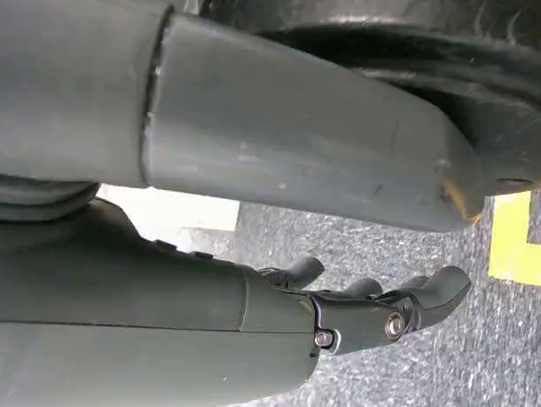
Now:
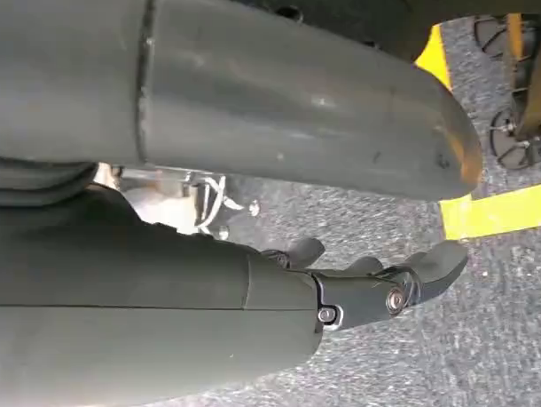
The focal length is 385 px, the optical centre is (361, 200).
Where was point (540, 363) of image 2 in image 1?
out of view
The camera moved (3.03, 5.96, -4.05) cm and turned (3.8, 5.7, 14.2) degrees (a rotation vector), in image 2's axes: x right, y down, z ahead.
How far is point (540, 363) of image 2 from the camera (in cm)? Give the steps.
Same point in image 1: out of view, so can't triangulate
Depth by eye ≈ 68.6 cm
